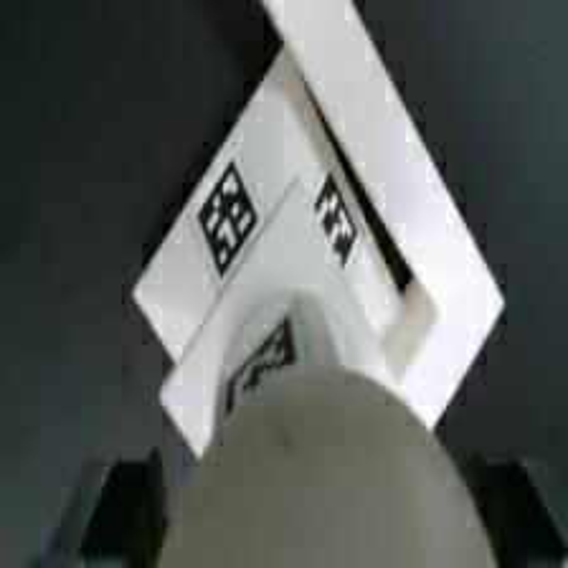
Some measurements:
| point (122,277) observed depth | 18 centimeters |
| point (110,178) depth from viewpoint | 17 centimeters |
| estimated depth of point (401,277) | 18 centimeters |
| point (6,305) distance to camera | 18 centimeters |
| depth of point (196,300) | 17 centimeters |
| depth reading for point (521,338) | 20 centimeters |
| depth reading for point (457,140) | 18 centimeters |
| point (521,338) to point (457,140) dist | 7 centimeters |
